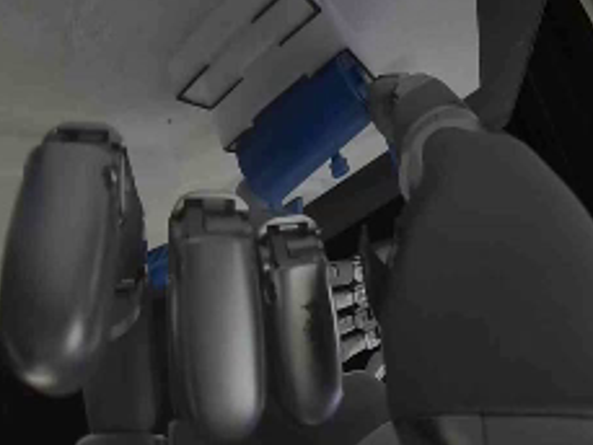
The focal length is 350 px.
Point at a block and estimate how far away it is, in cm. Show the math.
Pixel: (304, 130)
Opposite edges: (244, 179), (365, 78)
Size in the image = sqrt((365 - 244)^2 + (179 - 78)^2) = 158 px
Actual size: about 5.9 cm
Distance from the camera = focal length * actual size / size in the image = 350 * 5.9 / 158 = 13.1 cm
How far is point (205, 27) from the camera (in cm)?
10.7
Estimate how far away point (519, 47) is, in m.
0.302
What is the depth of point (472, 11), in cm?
19.4
